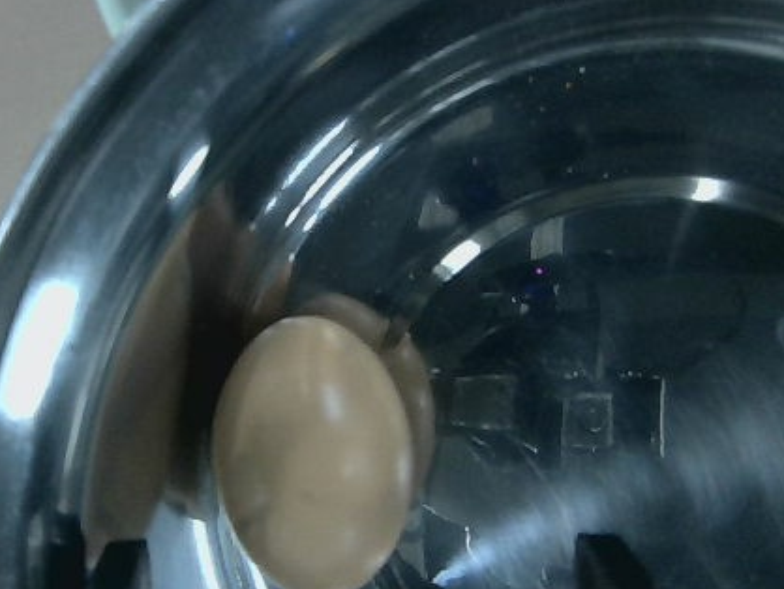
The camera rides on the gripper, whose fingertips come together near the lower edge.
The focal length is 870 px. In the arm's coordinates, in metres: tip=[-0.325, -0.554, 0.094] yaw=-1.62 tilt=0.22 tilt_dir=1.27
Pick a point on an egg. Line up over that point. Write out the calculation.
Egg: pixel (312, 451)
Where the gripper would land: (371, 535)
Offset right in the image ≈ -0.012 m
Offset up in the image ≈ 0.017 m
Image right, in the arm's axes = (cos(yaw), sin(yaw)) = (cos(-1.62), sin(-1.62)) = (-0.049, -0.999)
Image up, in the arm's axes = (-sin(yaw), cos(yaw)) = (0.999, -0.049)
Move = offset right × image right + offset up × image up = -0.012 × (-0.049, -0.999) + 0.017 × (0.999, -0.049) = (0.018, 0.011) m
Target = tip + move = (-0.325, -0.554) + (0.018, 0.011) = (-0.307, -0.543) m
Distance to move = √(0.018² + 0.011²) = 0.021 m
Already lined up (within 0.02 m)? 0.021 ≥ 0.02, so no
